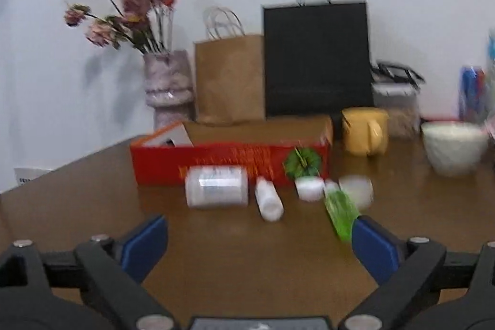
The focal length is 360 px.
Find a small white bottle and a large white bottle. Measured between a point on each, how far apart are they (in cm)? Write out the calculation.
Small white bottle: at (268, 199), depth ≈ 43.4 cm
Large white bottle: at (216, 186), depth ≈ 47.0 cm
Offset in the image plane ≈ 7.0 cm
Depth offset = 47.0 - 43.4 = 3.6 cm
Distance = sqrt(offset in the image plane^2 + depth offset^2) = sqrt(7.0^2 + 3.6^2) = 7.9 cm
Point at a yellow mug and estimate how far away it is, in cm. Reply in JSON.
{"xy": [364, 130], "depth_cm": 67.1}
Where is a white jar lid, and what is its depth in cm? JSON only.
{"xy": [308, 189], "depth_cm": 49.2}
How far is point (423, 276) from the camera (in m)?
0.071
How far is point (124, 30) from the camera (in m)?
0.914
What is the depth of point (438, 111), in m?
0.852
